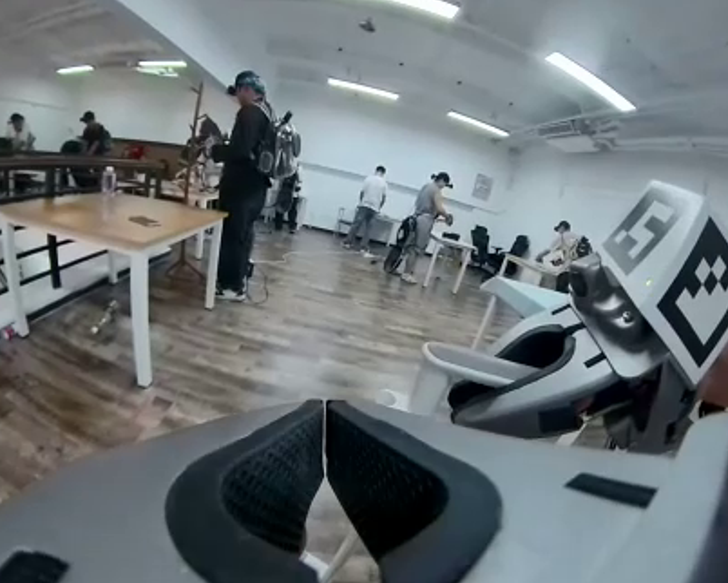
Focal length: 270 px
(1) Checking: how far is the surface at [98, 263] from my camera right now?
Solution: 1.690 meters
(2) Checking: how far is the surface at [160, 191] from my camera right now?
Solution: 2.183 meters
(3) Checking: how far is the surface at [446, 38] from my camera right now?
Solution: 2.800 meters
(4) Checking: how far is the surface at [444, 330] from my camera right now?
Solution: 2.836 meters
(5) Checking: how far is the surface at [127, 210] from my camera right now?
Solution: 1.104 meters
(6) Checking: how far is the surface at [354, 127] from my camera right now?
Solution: 5.182 meters
